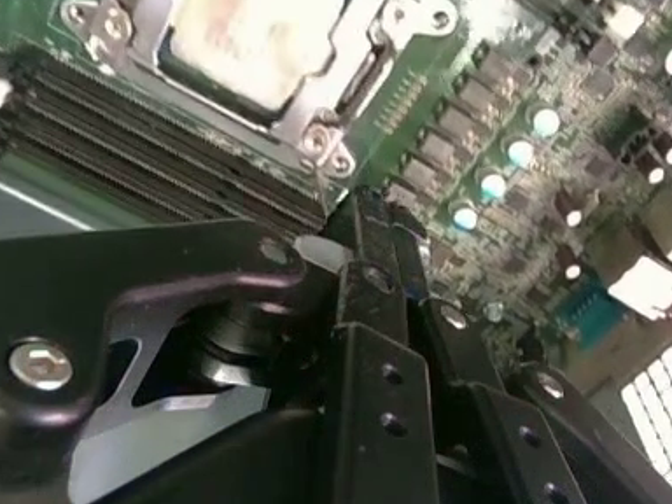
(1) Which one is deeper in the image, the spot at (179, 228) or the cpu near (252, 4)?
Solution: The cpu near (252, 4).
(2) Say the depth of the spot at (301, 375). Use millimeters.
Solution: 105 millimeters.
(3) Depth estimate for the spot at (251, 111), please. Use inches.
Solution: 8.7 inches.
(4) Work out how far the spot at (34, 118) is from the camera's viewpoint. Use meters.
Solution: 0.223 meters.
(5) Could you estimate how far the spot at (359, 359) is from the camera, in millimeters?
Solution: 91 millimeters.
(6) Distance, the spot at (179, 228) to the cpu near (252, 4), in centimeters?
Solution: 11.7 centimeters.
